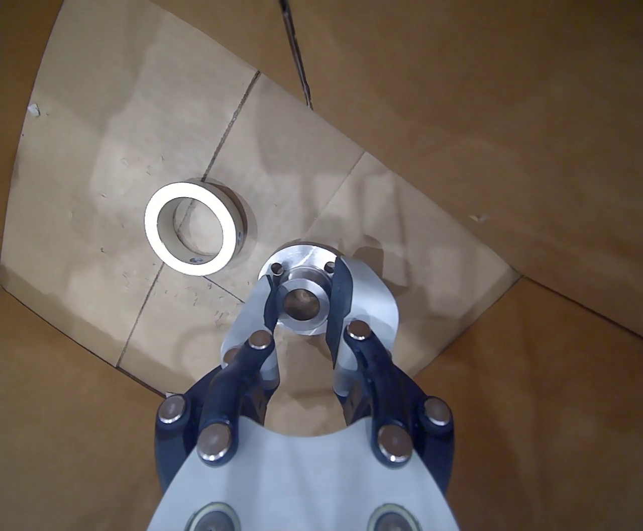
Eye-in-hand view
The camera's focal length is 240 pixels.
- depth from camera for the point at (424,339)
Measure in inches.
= 5.8
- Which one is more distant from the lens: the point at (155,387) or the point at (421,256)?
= point at (155,387)
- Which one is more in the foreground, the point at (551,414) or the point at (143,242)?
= point at (551,414)
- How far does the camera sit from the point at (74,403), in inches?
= 5.6
